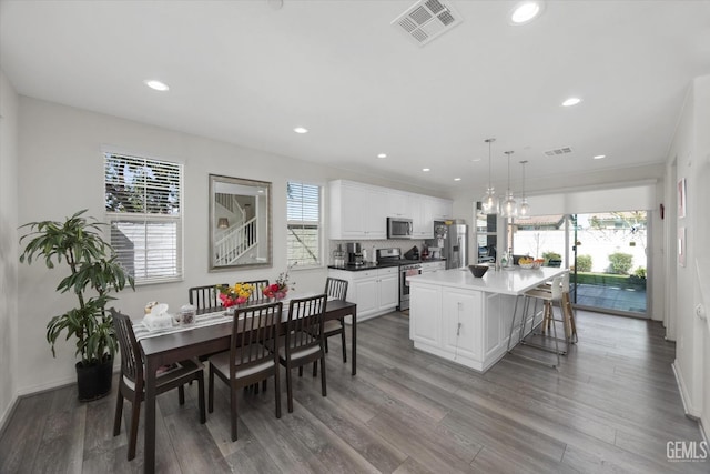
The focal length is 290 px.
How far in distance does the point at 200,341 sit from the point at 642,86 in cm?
401

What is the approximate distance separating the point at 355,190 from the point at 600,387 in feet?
13.3

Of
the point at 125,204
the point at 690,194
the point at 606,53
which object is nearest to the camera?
the point at 606,53

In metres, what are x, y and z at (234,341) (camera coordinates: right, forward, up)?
(-0.87, 2.05, -0.75)

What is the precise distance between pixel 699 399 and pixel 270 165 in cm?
501

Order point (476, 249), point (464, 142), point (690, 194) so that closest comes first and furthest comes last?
point (690, 194), point (464, 142), point (476, 249)

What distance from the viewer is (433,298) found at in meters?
3.47

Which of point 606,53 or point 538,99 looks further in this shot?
point 538,99

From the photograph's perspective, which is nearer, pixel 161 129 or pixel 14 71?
pixel 14 71

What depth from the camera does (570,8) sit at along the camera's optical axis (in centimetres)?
157

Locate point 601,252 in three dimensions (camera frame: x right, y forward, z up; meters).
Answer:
(4.76, 5.49, -0.30)

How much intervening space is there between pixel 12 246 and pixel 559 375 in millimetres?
5193

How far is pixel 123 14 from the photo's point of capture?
1639mm

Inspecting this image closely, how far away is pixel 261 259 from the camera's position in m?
4.18

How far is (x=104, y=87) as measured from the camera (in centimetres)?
243

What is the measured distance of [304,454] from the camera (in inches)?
75.1

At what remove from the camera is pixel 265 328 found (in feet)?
7.19

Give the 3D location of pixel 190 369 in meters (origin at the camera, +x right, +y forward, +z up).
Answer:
(-1.25, 2.17, -1.00)

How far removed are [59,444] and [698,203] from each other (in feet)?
16.6

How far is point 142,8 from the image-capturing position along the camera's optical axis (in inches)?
62.7

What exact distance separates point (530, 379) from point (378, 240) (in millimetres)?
3641

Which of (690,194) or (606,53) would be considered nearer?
(606,53)

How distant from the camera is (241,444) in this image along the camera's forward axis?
2002 mm
